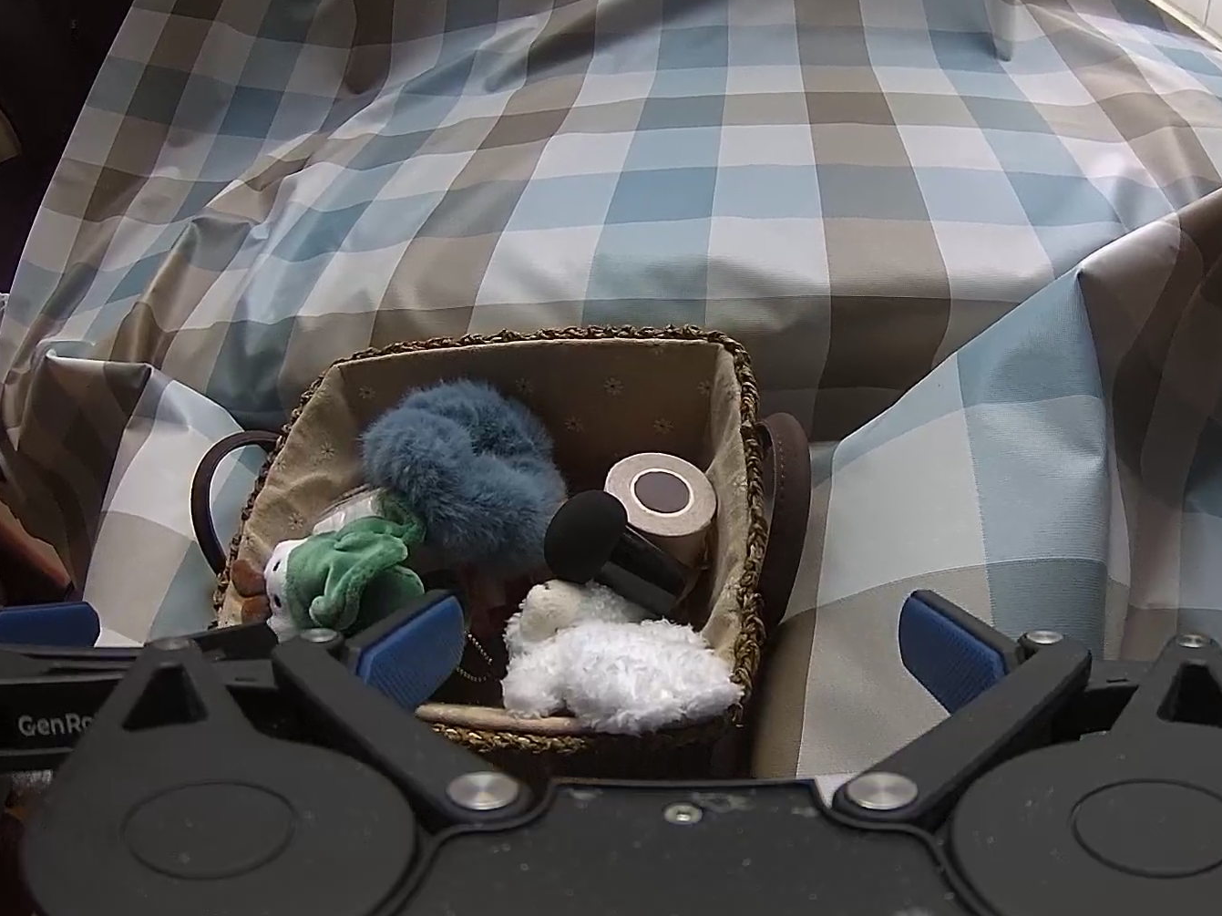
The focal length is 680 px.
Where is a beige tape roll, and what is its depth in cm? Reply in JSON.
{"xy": [666, 493], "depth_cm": 28.9}
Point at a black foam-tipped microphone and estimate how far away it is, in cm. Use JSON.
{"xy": [590, 539], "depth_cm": 25.2}
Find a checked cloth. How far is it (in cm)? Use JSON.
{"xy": [1061, 292], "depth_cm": 24.3}
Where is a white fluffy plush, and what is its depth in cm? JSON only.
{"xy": [585, 658], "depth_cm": 20.9}
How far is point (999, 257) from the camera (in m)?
0.332
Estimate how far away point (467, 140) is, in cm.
48.7
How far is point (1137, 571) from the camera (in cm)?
31.2
